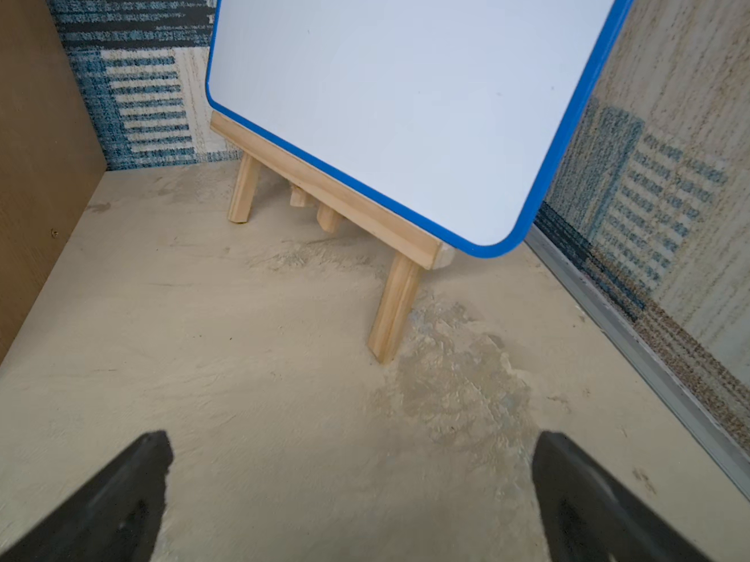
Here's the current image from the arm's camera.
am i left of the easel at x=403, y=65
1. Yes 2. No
1

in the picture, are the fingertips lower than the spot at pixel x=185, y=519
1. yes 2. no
2

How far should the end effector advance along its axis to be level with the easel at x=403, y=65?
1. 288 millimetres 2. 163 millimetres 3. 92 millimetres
2

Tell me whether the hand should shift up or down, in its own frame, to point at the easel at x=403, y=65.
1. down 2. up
2

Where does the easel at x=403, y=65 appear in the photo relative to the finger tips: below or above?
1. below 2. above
2

